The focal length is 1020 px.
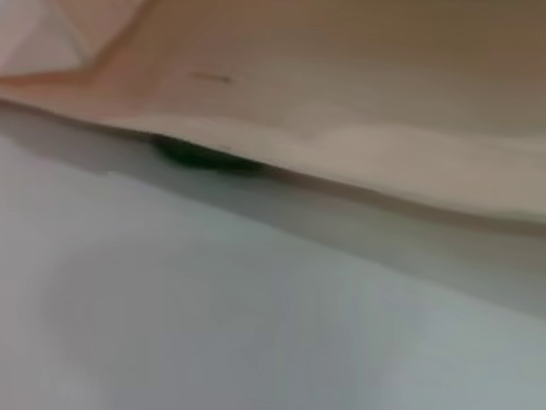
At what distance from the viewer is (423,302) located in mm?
272

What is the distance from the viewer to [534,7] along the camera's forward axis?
33.1 cm

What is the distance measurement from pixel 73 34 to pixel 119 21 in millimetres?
17

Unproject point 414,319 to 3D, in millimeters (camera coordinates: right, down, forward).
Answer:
(37, 30, 269)

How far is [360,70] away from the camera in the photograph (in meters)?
0.307

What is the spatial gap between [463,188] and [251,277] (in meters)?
0.061

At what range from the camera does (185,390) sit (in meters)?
0.256

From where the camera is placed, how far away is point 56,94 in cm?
29.9

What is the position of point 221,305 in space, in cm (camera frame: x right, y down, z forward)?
(-1.4, 2.6, 27.1)

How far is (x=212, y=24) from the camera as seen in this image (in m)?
0.321

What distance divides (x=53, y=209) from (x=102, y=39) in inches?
1.89

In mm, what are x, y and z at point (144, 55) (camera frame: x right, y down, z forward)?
(-37, -44, 310)

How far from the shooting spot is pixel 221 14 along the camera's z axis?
32.5cm

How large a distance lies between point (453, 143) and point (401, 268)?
37 mm

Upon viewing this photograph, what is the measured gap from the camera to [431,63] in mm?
311

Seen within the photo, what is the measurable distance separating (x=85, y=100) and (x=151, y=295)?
0.201 feet

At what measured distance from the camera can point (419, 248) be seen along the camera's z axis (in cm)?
28.3

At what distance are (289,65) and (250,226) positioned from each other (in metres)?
0.053
